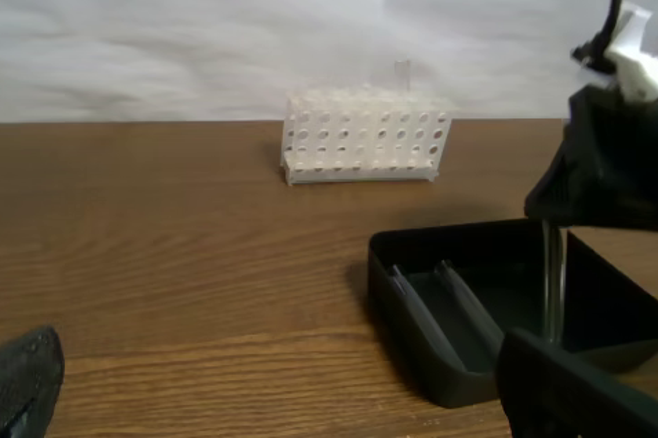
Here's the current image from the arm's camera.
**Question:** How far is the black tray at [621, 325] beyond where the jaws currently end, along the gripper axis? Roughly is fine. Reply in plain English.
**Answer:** Along the tool axis, the black tray at [621, 325] sits beyond the tool tip by 19 centimeters.

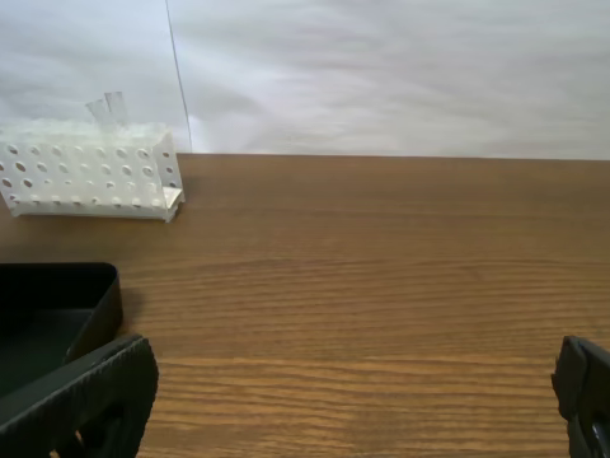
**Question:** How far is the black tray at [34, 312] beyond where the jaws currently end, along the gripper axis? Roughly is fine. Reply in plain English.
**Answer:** Along the tool axis, the black tray at [34, 312] sits beyond the tool tip by 19 centimeters.

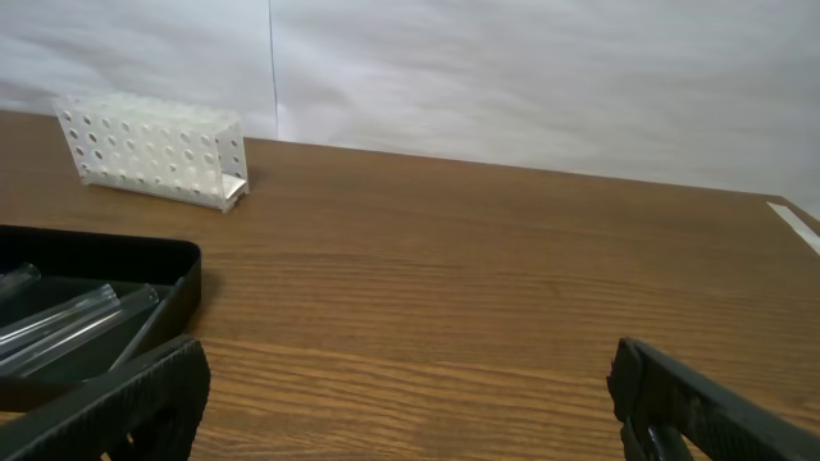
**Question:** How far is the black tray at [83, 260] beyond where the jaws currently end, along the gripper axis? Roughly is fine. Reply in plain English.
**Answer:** Along the tool axis, the black tray at [83, 260] sits beyond the tool tip by 21 centimeters.

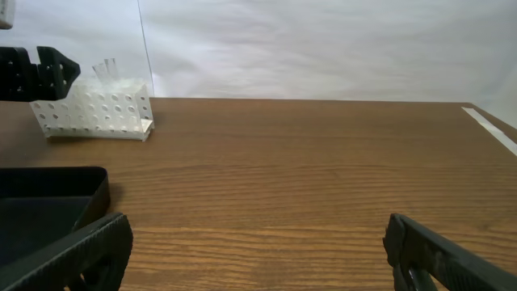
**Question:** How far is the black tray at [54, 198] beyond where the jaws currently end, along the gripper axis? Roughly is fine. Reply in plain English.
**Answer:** Along the tool axis, the black tray at [54, 198] sits beyond the tool tip by 19 centimeters.

